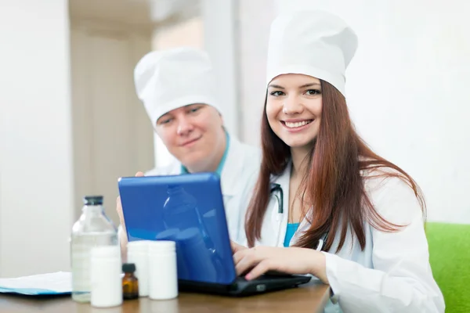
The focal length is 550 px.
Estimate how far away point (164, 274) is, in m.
1.039
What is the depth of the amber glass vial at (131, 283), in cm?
106.8
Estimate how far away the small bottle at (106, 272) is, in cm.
100.3
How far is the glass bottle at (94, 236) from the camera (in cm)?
107.1
